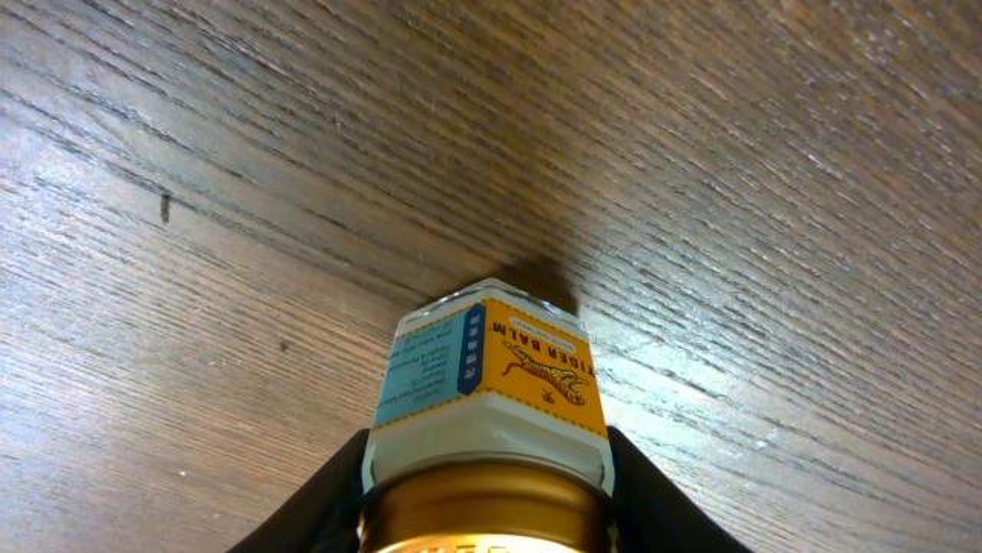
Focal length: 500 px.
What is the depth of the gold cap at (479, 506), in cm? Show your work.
Actual size ≈ 3.5 cm
Opposite edges: (367, 506), (602, 506)
Size in pixels = 602 - 367 = 235 px
Depth = focal length × actual size / size in pixels = 500 × 3.5 / 235 = 7.4 cm
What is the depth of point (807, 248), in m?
0.095
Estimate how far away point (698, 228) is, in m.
0.093
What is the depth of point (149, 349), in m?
0.117
